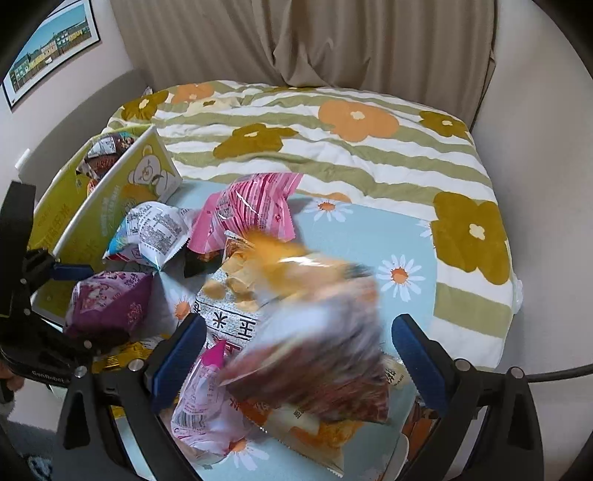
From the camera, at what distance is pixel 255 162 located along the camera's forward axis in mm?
602

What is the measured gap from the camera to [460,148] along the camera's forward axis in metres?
0.578

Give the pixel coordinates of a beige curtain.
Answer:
[296, 37]

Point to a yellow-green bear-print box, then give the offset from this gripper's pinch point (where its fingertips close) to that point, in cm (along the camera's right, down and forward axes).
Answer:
(122, 192), offset (-22.6, -11.3, 9.5)

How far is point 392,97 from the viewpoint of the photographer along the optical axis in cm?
82.4

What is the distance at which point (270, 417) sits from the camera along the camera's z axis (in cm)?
12.9

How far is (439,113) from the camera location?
74.5 cm

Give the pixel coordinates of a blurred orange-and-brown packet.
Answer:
[315,310]

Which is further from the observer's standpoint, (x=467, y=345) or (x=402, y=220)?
(x=467, y=345)

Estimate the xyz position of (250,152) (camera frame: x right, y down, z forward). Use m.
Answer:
(-0.138, -0.299, 0.628)

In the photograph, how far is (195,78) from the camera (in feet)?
3.442

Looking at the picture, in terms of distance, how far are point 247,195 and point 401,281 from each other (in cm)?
18.3

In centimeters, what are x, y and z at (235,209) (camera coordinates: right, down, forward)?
(-6.1, -4.3, 22.2)

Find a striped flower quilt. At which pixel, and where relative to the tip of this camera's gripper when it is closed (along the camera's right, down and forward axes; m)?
[352,147], offset (0.170, -0.352, 0.496)

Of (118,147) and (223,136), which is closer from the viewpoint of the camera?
(118,147)

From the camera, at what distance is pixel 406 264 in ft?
0.759

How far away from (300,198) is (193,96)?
114.5cm

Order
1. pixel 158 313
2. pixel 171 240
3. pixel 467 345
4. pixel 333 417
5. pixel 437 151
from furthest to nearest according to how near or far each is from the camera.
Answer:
pixel 437 151, pixel 467 345, pixel 158 313, pixel 171 240, pixel 333 417

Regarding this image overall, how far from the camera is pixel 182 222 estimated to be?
227 mm

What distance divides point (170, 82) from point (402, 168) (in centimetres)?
155.5

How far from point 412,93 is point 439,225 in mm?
927
